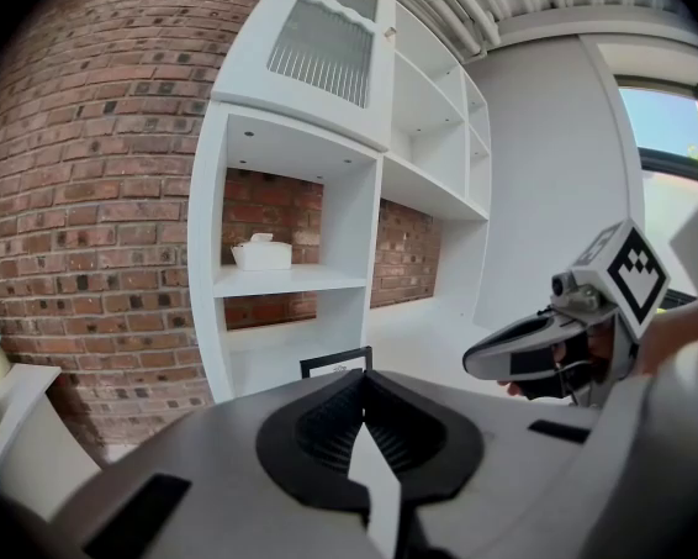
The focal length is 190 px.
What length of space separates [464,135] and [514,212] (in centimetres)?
41.1

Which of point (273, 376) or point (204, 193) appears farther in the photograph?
point (273, 376)

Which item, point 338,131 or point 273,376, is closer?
point 338,131

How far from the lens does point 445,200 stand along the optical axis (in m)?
0.563

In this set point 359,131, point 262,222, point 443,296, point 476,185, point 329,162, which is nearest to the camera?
point 359,131

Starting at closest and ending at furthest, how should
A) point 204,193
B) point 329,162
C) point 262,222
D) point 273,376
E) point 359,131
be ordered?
point 204,193, point 359,131, point 329,162, point 273,376, point 262,222

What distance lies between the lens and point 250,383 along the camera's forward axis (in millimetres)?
362

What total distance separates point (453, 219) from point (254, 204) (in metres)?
0.875

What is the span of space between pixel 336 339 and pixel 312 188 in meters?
0.476

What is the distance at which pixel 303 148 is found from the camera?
0.954ft

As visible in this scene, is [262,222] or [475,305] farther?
[475,305]

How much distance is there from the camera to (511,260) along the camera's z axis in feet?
2.150

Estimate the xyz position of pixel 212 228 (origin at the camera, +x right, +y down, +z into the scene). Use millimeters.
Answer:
(-184, -67, 217)

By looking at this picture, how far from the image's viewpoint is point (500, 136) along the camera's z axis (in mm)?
601

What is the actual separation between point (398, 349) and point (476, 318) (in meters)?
0.516

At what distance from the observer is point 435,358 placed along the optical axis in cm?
52.4

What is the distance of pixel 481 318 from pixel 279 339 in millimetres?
885

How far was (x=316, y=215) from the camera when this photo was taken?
1.976 ft

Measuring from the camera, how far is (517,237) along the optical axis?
625 millimetres

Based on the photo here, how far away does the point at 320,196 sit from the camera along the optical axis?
0.595m

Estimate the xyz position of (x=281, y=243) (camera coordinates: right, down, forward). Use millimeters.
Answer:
(-141, -75, 378)

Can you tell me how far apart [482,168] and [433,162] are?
12.87 inches

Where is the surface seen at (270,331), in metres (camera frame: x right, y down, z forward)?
(-0.226, 0.149, 0.508)
